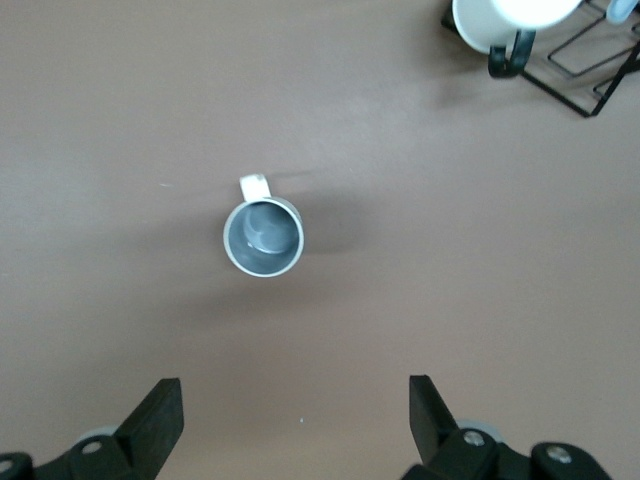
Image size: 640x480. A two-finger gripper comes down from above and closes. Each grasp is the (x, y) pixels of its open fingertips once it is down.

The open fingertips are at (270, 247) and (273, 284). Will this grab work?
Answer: Yes

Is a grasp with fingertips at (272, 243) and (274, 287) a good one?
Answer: Yes

